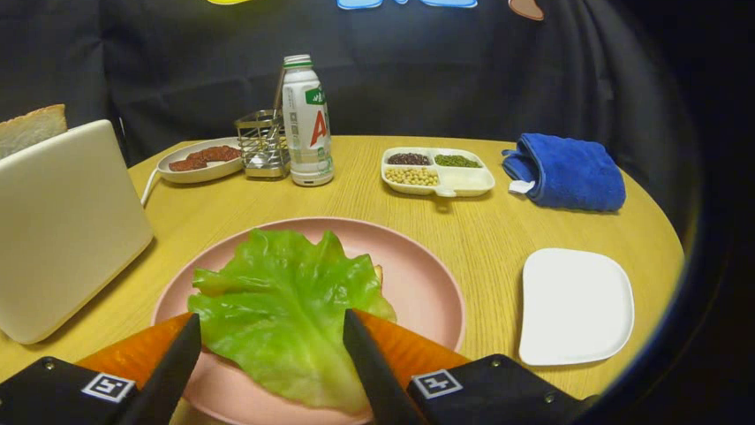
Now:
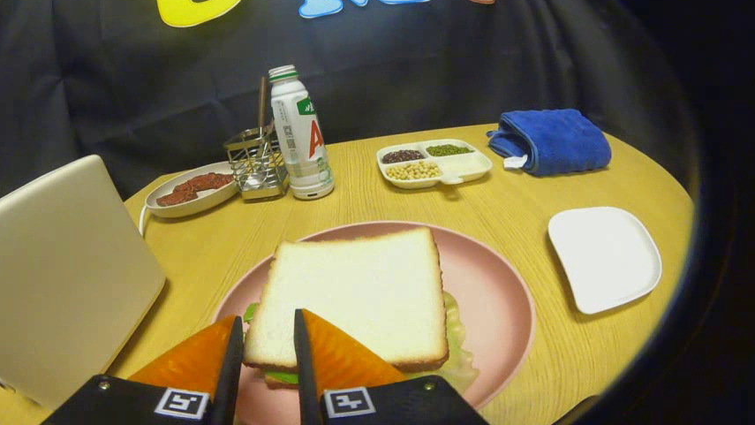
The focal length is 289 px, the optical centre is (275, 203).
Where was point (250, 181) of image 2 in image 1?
[255, 160]
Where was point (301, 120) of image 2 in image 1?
[307, 109]
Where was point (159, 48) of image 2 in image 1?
[197, 21]
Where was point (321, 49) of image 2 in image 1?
[354, 41]
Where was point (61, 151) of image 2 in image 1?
[91, 109]
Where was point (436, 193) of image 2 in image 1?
[428, 203]
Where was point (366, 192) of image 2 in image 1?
[361, 188]
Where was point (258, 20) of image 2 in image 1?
[295, 6]
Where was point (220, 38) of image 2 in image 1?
[256, 18]
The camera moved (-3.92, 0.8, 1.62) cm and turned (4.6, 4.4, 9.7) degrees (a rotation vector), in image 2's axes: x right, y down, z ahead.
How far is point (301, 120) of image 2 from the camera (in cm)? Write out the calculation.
Match in image 1: (307, 109)
Lens distortion: too large to triangulate
Depth ≈ 35.9 cm
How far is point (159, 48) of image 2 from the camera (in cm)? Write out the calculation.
Match in image 1: (197, 21)
Lens distortion: too large to triangulate
Depth ≈ 71.6 cm
